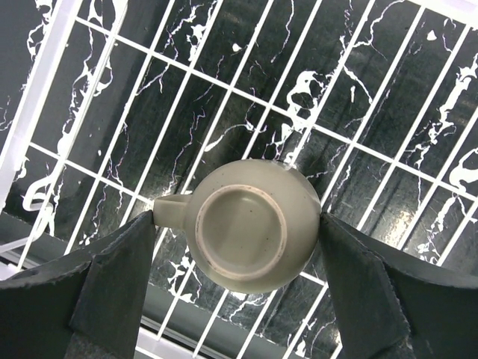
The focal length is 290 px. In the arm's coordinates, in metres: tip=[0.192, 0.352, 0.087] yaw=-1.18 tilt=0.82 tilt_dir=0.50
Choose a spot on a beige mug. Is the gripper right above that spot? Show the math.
Beige mug: at (249, 218)
Going straight down, the gripper lands at: (238, 220)
Gap right in the image: about 0.008 m
Gap up in the image: about 0.006 m
Image right, in the arm's axes = (cos(yaw), sin(yaw)) = (cos(-1.18), sin(-1.18)) = (0.381, -0.925)
Image up, in the arm's axes = (-sin(yaw), cos(yaw)) = (0.925, 0.381)
Move = gap right * image right + gap up * image up = 0.008 * (0.381, -0.925) + 0.006 * (0.925, 0.381) = (0.009, -0.005) m
Goal = tip + move = (0.192, 0.352) + (0.009, -0.005) = (0.201, 0.347) m
Length of the move = sqrt(0.009^2 + (-0.005)^2) = 0.010 m
Lined up (within 0.02 m)? 0.010 < 0.02, so yes
